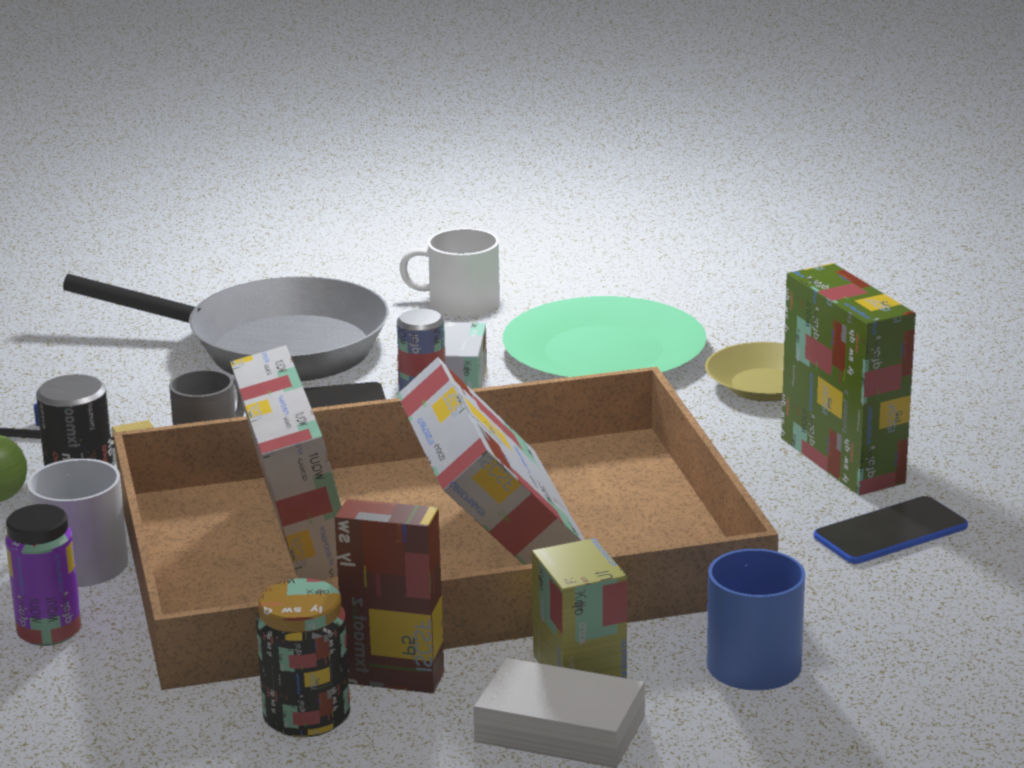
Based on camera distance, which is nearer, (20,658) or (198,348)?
(20,658)

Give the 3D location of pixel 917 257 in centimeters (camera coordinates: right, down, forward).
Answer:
(52.8, -16.5, 314.6)

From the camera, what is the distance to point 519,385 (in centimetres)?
263.9

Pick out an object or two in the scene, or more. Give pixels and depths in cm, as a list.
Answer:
- plate (603, 336): 292.6 cm
- can (74, 419): 254.9 cm

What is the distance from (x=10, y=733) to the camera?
7.123ft

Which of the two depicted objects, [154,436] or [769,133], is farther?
[769,133]

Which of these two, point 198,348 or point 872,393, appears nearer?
point 872,393

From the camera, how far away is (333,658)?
213.0 cm

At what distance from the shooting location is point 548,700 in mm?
2135

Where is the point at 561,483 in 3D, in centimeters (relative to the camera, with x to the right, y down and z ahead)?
(5.3, 10.6, 258.3)

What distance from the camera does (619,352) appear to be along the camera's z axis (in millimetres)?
2883

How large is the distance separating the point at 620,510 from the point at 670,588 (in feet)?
0.716

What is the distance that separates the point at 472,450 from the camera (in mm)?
2324

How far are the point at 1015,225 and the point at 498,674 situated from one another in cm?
135.5

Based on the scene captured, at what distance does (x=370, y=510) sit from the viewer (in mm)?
2171

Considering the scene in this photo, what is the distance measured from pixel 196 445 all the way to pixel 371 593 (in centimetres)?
45.6

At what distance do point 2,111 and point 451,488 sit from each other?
1.695 meters

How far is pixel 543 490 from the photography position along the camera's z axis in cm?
241.2
